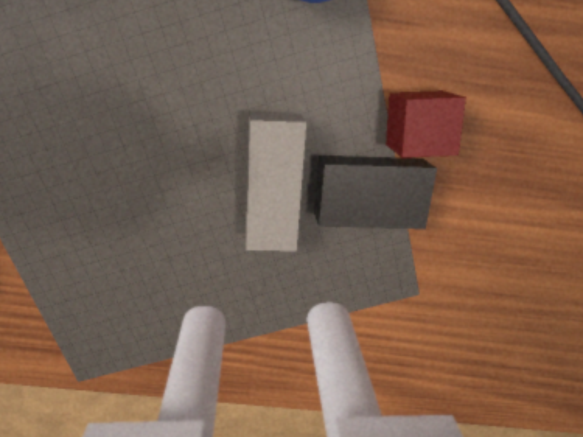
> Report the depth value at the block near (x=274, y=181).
0.255 meters
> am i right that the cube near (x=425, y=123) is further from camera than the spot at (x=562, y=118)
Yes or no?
no
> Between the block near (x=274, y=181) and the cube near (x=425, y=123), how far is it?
0.085 meters
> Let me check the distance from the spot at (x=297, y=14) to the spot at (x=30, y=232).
0.210 meters
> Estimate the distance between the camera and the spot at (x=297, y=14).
0.249 meters
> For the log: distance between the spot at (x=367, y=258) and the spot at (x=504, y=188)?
0.096 meters
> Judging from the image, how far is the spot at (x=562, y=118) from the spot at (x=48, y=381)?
0.386 meters
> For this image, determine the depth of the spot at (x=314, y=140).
0.276 meters
